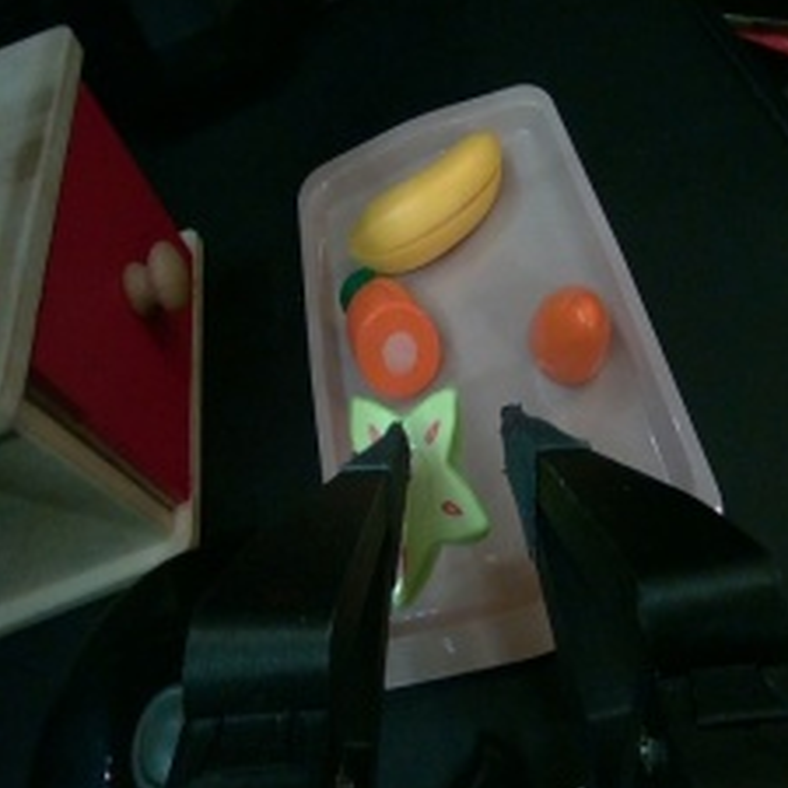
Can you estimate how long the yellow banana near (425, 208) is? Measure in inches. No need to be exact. I'd say 3 in.
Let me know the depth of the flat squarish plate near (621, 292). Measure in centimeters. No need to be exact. It's about 24 cm away.
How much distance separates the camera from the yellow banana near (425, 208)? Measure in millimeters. The yellow banana near (425, 208) sits about 261 mm away.
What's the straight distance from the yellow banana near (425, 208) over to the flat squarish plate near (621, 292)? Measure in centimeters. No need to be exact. approx 9 cm
